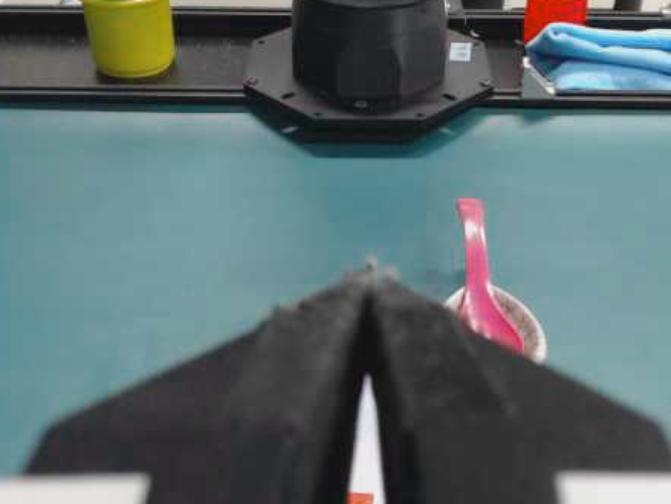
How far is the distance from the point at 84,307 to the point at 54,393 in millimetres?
74

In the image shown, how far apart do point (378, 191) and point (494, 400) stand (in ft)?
2.05

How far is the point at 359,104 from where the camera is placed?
2.474 ft

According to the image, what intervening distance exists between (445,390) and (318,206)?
1.974 ft

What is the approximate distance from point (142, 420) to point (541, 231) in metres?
0.61

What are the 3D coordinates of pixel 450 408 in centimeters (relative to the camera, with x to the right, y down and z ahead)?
(0.9, 1.2, 7.2)

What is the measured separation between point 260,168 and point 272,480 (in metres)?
0.66

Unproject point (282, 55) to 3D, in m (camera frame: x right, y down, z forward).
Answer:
(-0.045, -0.166, 0.826)

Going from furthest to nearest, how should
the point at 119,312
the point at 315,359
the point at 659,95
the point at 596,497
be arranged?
the point at 659,95 → the point at 119,312 → the point at 315,359 → the point at 596,497

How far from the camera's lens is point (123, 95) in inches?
31.18

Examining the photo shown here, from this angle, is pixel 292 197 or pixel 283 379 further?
pixel 292 197

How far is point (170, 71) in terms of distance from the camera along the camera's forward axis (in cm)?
84.3

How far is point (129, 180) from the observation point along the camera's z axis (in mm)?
700

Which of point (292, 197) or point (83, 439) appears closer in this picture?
point (83, 439)

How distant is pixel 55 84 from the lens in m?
0.81

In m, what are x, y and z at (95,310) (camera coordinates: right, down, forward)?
(-0.141, 0.035, 0.575)

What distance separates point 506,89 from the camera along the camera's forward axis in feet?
2.71

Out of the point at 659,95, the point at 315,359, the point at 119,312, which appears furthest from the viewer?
the point at 659,95

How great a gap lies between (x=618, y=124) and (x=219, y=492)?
774 millimetres

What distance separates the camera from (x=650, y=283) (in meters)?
0.61

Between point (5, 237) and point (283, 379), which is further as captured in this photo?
point (5, 237)

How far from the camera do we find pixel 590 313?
583 mm

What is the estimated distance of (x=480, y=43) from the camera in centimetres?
87.8
